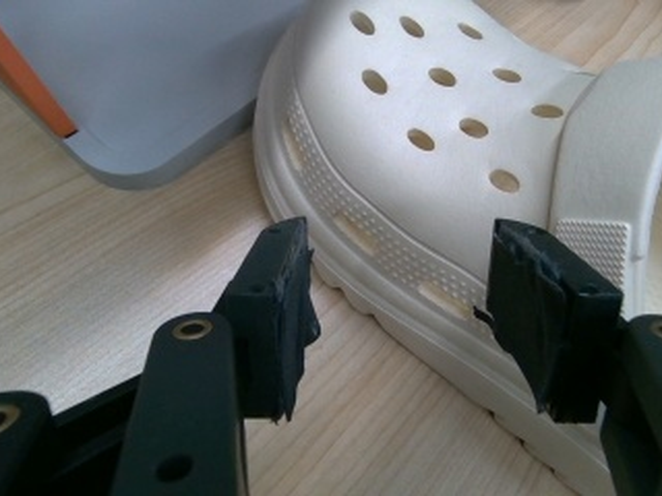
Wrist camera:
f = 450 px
Taking depth into account, the grey-white box at (154, 85) and pixel (580, 54) are 23.4 centimetres apart.
Taking depth into account, pixel (410, 56) and pixel (414, 220) are 5.3 centimetres apart.
Taking depth into account, pixel (96, 259) and pixel (209, 358) are 12.2 centimetres apart.
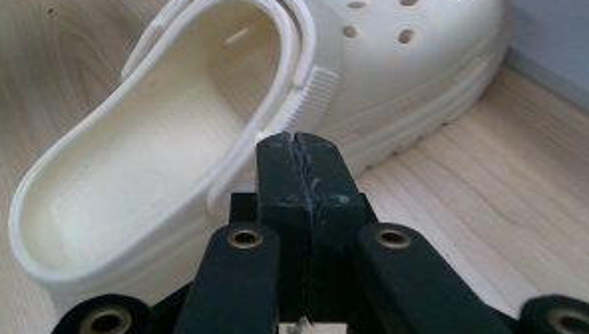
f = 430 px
Taking depth into account, the folded-forward heel strap at (289, 36) and pixel (438, 277) are 10.0 centimetres apart.
Taking depth into account, pixel (576, 22) and pixel (383, 295) are 24.2 centimetres apart.
Taking depth into account, pixel (241, 205) and pixel (197, 38) are 11.9 centimetres apart.
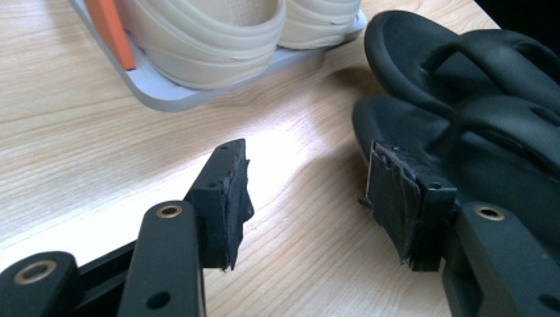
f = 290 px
Taking depth into account, pixel (345, 48) and pixel (416, 98) are 10.7 centimetres apart.
Taking depth into account, pixel (457, 82) and pixel (320, 130) are 12.1 centimetres apart.
Taking depth into account, pixel (248, 234) and pixel (386, 168) are 9.7 centimetres apart.
